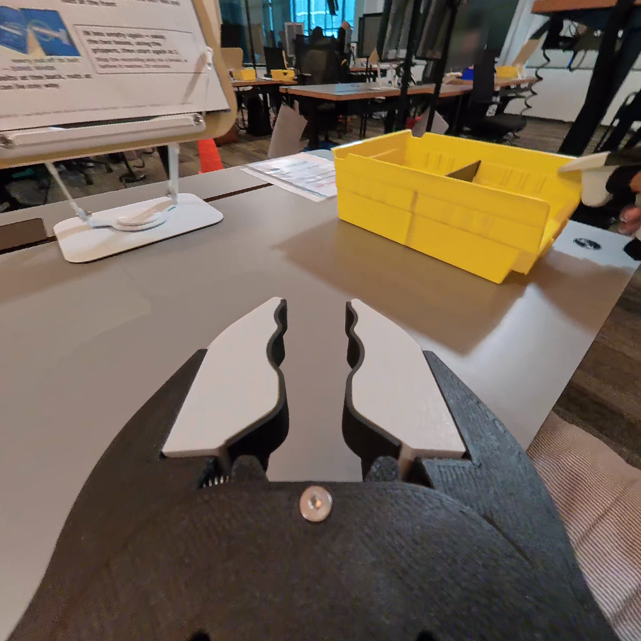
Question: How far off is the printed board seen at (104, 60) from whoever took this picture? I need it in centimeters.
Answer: 28.9 centimeters

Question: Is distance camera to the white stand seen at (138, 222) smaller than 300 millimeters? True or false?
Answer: False

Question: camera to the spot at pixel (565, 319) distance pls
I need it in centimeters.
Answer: 29.0 centimeters

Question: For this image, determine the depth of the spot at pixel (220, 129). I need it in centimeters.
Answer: 38.1 centimeters

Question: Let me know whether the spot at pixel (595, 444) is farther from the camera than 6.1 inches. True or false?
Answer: True

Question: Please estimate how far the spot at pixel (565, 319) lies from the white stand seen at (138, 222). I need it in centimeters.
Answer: 58.5 centimeters

